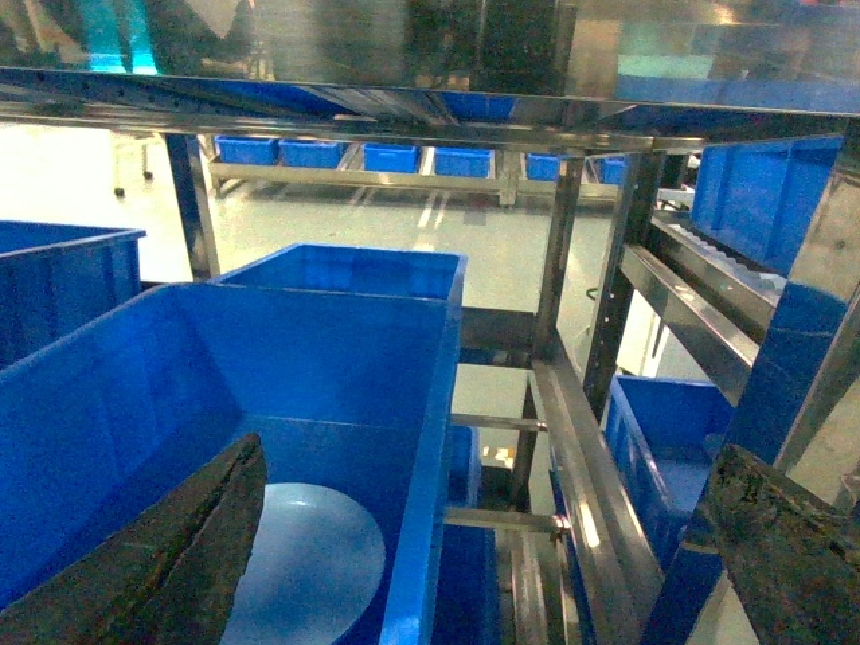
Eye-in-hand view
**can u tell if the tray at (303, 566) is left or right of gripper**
left

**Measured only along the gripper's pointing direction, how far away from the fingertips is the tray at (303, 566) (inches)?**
8

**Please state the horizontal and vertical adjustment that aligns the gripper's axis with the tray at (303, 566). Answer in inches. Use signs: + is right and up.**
[-5, -12]

